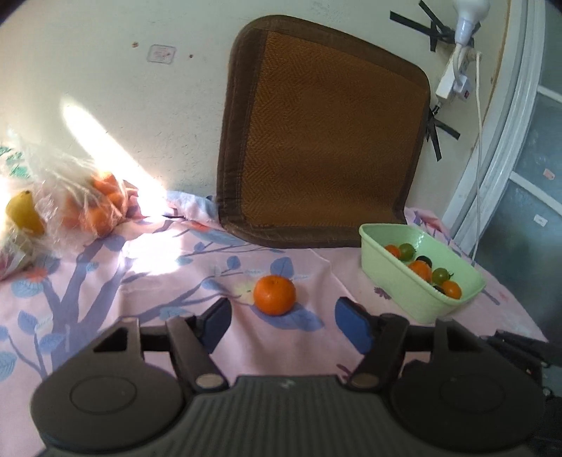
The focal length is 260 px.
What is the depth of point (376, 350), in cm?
7.4
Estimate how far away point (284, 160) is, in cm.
37.1
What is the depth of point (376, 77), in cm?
33.8
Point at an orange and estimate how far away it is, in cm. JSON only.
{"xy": [274, 292], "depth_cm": 22.0}
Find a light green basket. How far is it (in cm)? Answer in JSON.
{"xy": [418, 298], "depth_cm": 26.1}
